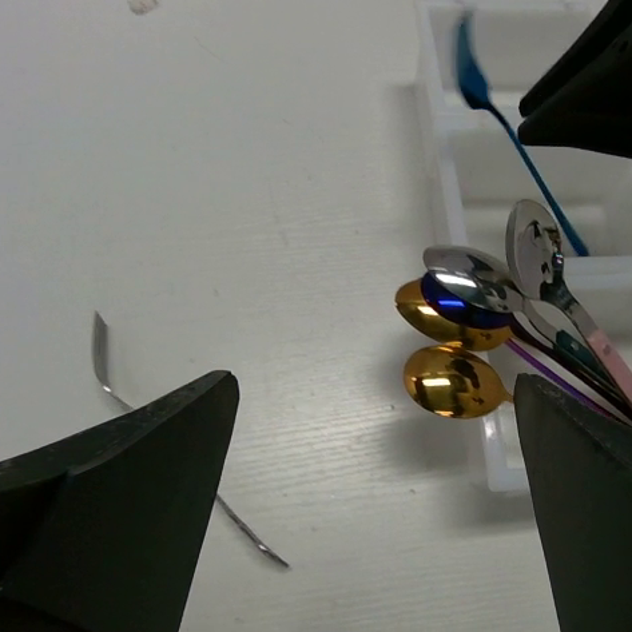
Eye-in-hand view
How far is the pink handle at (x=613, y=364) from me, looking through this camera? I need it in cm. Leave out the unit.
32
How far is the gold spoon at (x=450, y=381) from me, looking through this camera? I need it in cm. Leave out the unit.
27
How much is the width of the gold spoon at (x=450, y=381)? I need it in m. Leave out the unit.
0.04
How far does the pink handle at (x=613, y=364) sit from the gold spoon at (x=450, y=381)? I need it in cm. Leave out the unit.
11
